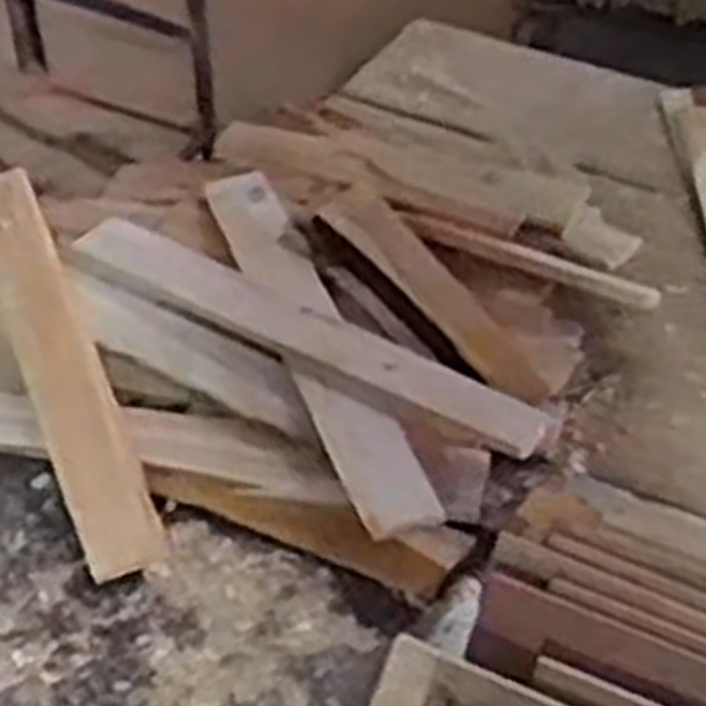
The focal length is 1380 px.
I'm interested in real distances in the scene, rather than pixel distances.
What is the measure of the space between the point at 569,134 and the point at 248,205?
0.394 m

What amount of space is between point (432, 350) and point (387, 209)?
0.149 m

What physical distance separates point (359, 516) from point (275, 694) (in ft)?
0.529

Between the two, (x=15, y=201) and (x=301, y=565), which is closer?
(x=301, y=565)

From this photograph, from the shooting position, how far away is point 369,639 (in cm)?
105.1

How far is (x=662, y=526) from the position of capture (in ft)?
3.619

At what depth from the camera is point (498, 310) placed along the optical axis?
1.267m

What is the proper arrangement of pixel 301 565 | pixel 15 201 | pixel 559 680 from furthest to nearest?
pixel 15 201, pixel 301 565, pixel 559 680

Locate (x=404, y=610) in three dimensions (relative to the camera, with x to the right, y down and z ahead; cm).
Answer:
(4.0, 20.0, 107.2)

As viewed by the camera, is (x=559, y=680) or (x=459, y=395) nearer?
(x=559, y=680)

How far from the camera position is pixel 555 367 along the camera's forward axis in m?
1.220

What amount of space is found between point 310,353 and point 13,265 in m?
0.312

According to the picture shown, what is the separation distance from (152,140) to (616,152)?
1025 millimetres

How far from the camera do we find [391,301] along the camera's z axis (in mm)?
1261

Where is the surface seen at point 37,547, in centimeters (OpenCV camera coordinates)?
(-25.6, 15.8, 114.0)

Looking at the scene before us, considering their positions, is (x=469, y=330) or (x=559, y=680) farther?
(x=469, y=330)

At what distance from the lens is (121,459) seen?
1183 mm

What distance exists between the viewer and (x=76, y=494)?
3.823 ft

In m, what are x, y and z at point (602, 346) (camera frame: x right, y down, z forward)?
(0.236, -0.006, 1.291)

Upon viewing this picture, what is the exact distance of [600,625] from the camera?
0.993m

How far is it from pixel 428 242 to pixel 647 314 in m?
0.217

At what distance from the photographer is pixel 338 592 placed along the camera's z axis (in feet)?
3.591

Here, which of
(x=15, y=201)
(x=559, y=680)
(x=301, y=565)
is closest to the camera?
(x=559, y=680)
